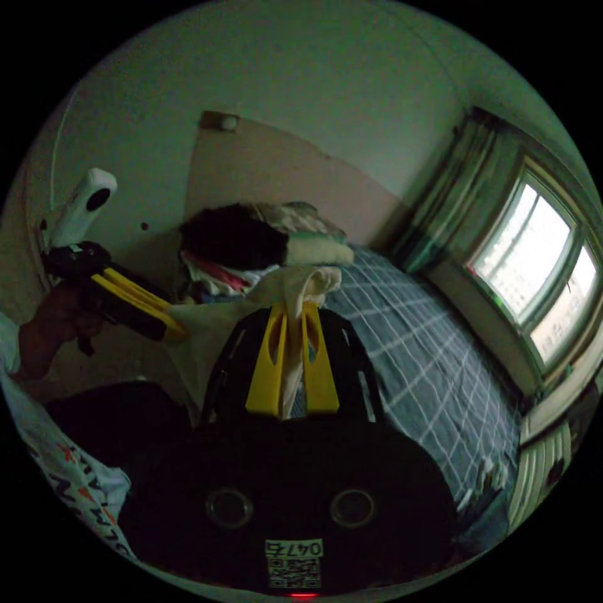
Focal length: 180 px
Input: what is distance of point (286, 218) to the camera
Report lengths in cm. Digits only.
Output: 84.2
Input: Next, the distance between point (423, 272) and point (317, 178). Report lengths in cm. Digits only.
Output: 158.5
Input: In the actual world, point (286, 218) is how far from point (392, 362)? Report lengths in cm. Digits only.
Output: 84.3
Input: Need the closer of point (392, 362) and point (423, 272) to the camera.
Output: point (392, 362)
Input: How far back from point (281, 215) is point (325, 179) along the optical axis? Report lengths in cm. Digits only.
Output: 16.9
